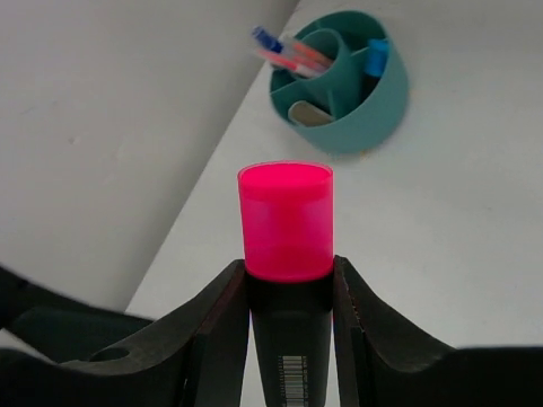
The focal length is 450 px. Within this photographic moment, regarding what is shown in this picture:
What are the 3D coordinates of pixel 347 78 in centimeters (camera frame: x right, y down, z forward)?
(8.0, -13.2, 46.9)

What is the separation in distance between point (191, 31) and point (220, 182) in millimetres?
212

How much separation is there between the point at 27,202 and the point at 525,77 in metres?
0.591

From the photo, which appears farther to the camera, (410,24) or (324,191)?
(410,24)

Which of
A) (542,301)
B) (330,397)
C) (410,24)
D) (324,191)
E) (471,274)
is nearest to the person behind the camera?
(324,191)

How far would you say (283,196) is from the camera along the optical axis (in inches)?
4.68

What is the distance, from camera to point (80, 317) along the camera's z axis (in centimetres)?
23.8

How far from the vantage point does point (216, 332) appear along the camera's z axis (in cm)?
8.9

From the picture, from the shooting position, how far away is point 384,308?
0.315 feet

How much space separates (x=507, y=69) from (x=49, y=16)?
0.505m

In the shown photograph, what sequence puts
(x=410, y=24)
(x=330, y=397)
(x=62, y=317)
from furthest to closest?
(x=410, y=24), (x=330, y=397), (x=62, y=317)

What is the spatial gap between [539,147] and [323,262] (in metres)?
0.392

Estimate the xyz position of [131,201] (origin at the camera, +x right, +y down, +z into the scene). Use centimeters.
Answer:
(-19.9, -0.3, 65.7)

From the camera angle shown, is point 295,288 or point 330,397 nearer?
point 295,288

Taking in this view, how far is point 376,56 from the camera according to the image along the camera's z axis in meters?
0.446

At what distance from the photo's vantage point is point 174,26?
60.7 cm

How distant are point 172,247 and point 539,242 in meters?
0.478

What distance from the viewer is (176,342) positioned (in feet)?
0.267

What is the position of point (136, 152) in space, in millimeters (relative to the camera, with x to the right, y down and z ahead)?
(-186, -70, 636)

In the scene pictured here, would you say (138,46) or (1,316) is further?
(138,46)

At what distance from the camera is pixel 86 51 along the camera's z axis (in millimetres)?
546

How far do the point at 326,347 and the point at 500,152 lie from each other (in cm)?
37.9

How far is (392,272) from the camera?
466 mm
